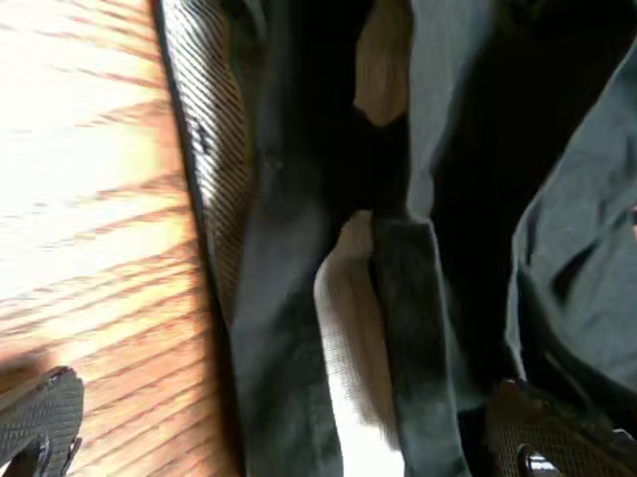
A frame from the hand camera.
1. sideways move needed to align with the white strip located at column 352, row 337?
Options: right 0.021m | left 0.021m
right 0.021m
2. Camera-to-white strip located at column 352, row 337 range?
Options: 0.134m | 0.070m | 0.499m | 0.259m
0.134m
